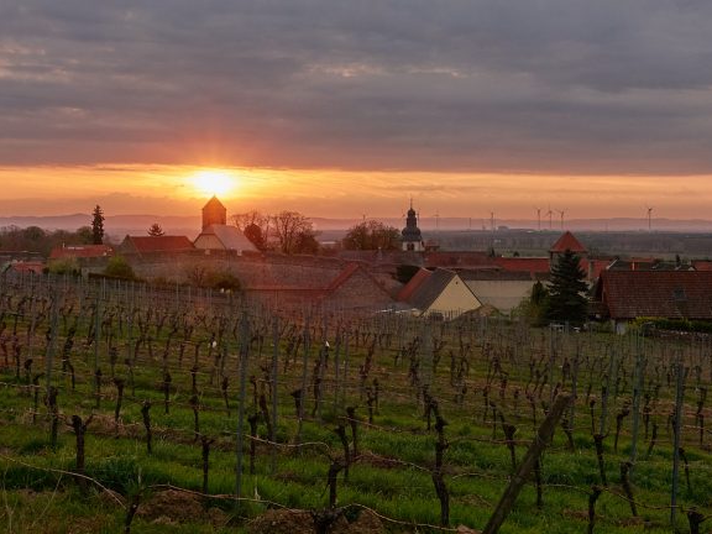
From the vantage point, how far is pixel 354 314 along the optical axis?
4345cm

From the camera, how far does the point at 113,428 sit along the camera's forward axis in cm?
1200

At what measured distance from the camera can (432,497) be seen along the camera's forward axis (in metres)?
9.85

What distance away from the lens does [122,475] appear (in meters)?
9.16

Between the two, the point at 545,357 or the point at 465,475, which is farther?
the point at 545,357

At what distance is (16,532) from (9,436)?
4.02 m

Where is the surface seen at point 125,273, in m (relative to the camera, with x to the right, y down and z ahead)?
(-15.00, 0.44, 59.25)

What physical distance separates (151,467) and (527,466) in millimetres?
5140

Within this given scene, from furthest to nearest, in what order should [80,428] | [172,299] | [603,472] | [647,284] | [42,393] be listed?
1. [647,284]
2. [172,299]
3. [42,393]
4. [603,472]
5. [80,428]

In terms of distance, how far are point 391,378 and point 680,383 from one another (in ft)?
46.5

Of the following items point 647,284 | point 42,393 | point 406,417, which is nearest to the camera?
point 42,393

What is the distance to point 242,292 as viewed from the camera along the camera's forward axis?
186 ft

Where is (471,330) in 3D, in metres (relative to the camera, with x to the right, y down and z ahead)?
(4.82, 2.65, 37.67)

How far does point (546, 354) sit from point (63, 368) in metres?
21.3

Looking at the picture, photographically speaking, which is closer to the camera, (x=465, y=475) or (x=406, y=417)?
(x=465, y=475)

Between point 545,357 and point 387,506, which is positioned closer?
point 387,506

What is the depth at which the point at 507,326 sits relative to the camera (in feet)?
144

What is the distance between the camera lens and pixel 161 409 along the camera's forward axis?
14.7 m

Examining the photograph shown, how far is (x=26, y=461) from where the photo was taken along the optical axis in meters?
9.59

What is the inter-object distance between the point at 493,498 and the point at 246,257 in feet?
197

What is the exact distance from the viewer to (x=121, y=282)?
51.4 m

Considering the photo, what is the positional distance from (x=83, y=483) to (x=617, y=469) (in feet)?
25.1

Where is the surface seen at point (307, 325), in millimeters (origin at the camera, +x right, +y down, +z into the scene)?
(-872, 1051, 16221)
